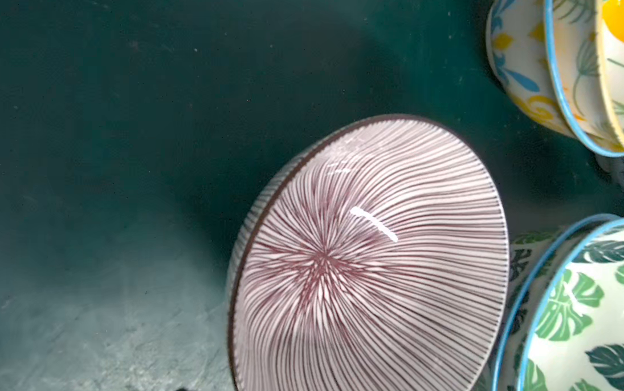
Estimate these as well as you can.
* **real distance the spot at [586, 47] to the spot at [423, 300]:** 110 mm
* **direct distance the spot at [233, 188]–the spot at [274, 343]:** 60 mm
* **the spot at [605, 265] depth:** 210 mm
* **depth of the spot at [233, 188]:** 157 mm
